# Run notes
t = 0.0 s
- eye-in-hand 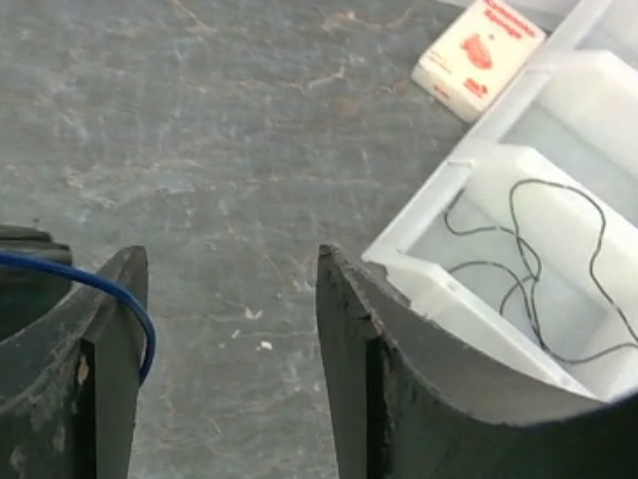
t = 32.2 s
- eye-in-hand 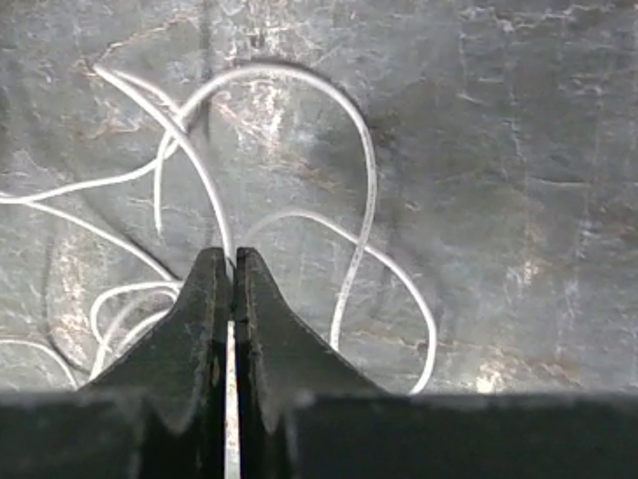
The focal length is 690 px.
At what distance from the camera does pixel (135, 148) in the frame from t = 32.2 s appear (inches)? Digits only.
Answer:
7
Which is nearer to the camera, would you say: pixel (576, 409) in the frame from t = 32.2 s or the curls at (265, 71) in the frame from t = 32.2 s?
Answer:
pixel (576, 409) in the frame from t = 32.2 s
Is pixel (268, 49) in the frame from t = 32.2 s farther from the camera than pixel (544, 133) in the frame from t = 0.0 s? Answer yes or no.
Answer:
no
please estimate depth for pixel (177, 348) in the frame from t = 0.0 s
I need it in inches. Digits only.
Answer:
19
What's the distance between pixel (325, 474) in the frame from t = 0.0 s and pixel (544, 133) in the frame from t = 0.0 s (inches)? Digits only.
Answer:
13
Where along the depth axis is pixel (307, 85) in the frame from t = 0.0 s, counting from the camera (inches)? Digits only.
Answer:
23
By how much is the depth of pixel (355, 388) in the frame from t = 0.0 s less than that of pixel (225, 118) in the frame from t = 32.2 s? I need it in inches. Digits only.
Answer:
2
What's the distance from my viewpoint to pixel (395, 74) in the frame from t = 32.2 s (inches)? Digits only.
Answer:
6
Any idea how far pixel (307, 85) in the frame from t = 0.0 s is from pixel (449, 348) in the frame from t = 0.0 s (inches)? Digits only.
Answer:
20
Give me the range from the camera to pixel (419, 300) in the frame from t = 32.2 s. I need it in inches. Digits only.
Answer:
7
